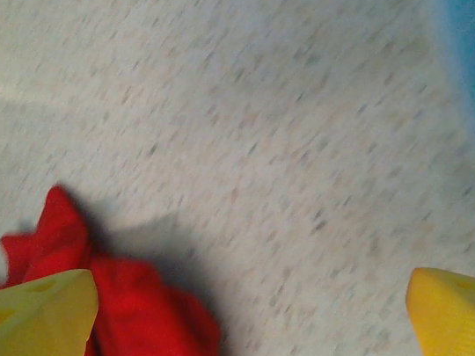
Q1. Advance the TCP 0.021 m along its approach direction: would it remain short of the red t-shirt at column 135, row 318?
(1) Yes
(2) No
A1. 1

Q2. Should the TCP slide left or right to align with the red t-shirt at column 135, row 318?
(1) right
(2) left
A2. 2

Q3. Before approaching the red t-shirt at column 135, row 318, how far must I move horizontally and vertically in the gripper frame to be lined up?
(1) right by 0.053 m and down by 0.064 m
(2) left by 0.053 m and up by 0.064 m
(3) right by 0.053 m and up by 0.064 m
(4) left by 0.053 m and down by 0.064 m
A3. 4

